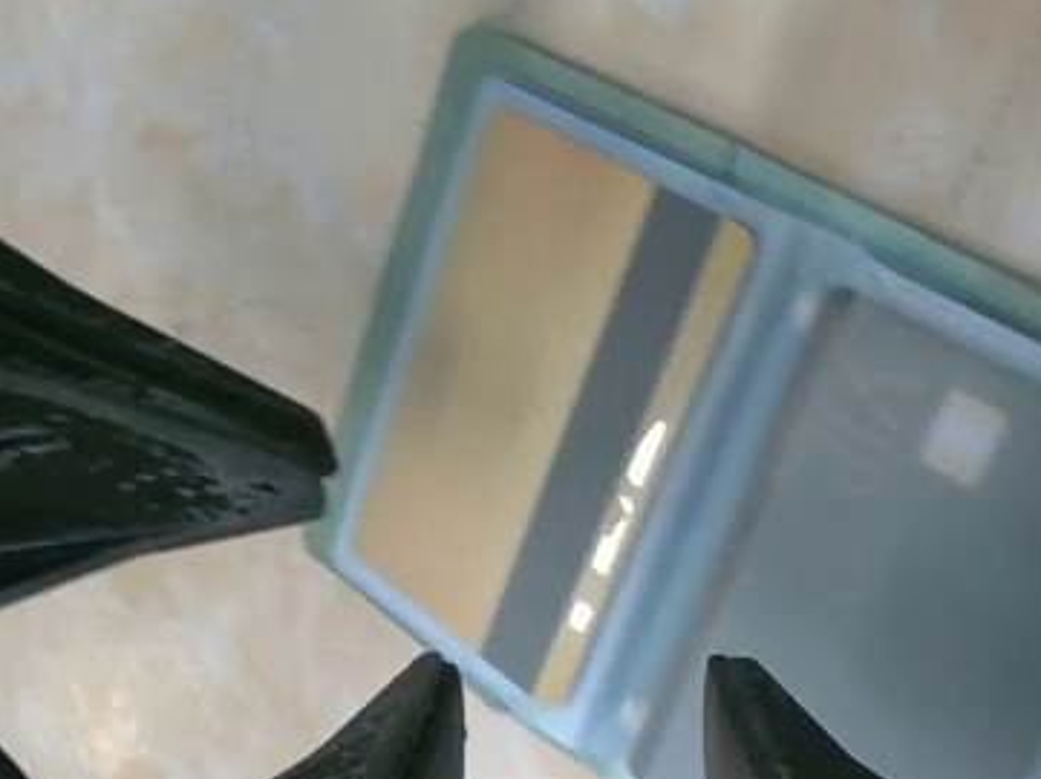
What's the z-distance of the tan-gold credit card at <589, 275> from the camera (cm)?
The depth is 19.8 cm.
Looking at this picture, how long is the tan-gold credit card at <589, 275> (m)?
It's 0.087 m long.
